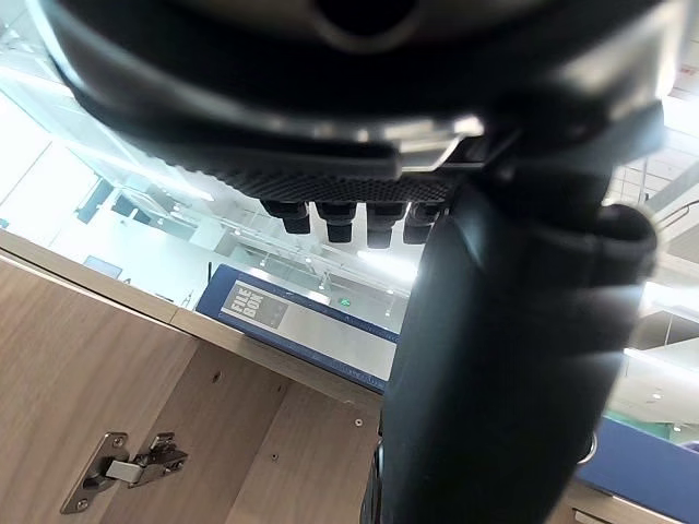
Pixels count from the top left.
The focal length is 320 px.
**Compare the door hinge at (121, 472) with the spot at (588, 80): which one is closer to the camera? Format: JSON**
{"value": "spot at (588, 80)"}

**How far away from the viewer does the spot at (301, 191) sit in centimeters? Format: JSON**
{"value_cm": 6.9}

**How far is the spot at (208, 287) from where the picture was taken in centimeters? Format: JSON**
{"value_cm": 23.2}

